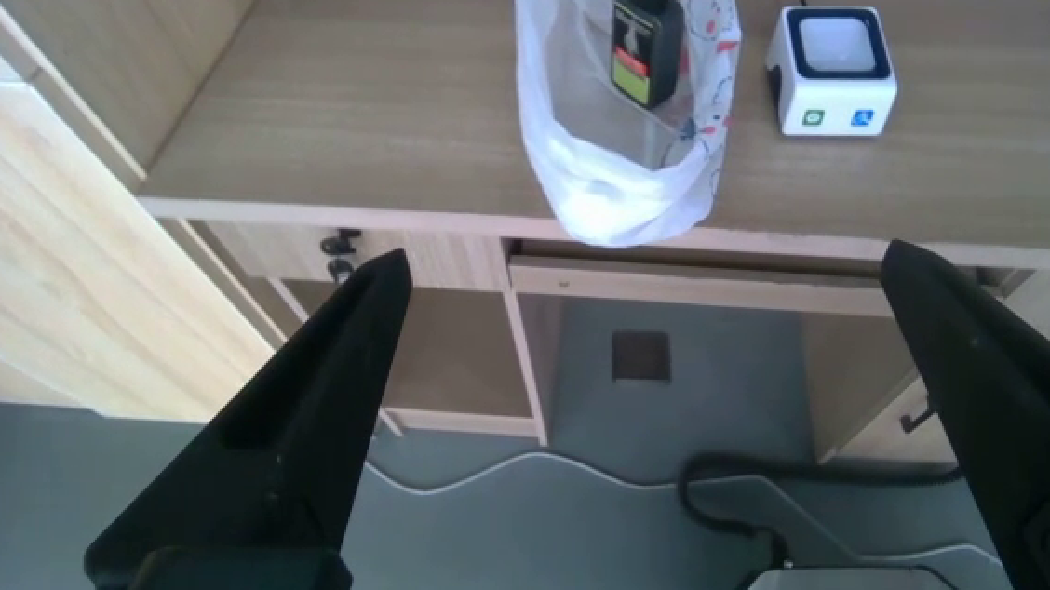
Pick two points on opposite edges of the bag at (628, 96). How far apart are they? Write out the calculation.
Physical span ≈ 17.4 cm
Opposite edges: (518, 96), (732, 96)
Apparent span = 732 − 518 = 214 px
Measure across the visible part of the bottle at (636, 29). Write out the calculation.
Physical span ≈ 6.2 cm
Opposite edges: (612, 29), (681, 31)
Apparent span = √((681 − 612)² + (31 − 29)²) = 69 px
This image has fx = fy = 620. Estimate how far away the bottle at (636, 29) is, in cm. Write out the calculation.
Depth = focal length × physical span ÷ apparent span = 620 × 6.2 ÷ 69 = 55.7 cm
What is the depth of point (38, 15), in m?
0.440
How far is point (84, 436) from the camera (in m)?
1.131
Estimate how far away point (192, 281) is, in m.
0.661
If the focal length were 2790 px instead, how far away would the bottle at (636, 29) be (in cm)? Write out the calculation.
Depth = focal length × physical span ÷ apparent span = 2790 × 6.2 ÷ 69 = 250.7 cm
